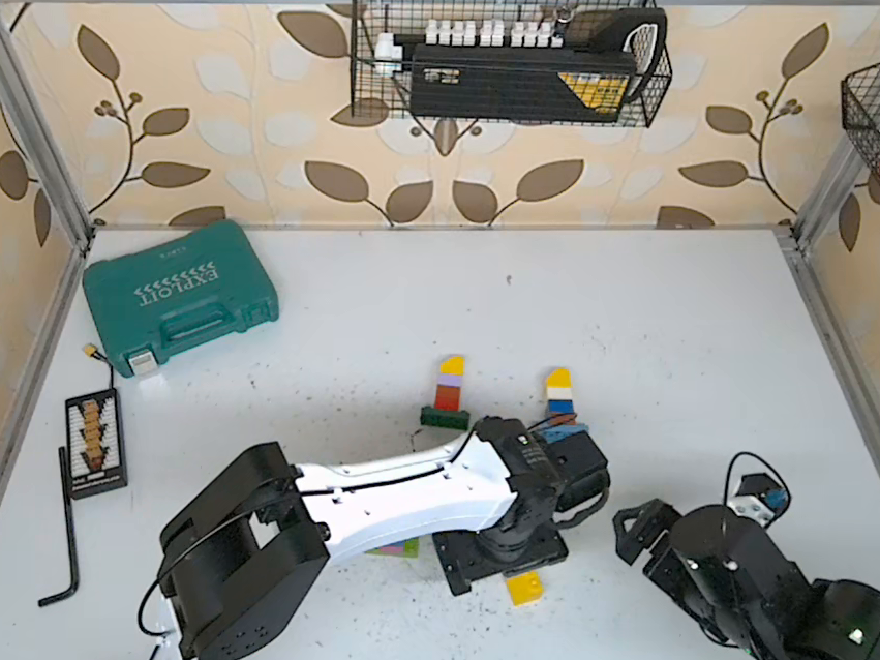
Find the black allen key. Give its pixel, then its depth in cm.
(63, 456), 95.9 cm
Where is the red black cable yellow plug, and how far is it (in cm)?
(89, 349), 107.7 cm
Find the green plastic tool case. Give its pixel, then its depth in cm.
(149, 303), 107.1 cm
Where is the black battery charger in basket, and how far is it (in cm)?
(595, 65), 82.8 cm
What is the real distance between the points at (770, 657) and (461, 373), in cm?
56.1
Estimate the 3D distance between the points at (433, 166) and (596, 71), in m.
0.37
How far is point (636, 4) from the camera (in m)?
0.93
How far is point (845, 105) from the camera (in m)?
0.89
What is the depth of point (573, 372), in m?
1.07
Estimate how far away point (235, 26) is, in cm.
98.7
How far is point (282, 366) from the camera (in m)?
1.07
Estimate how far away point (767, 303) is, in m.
1.14
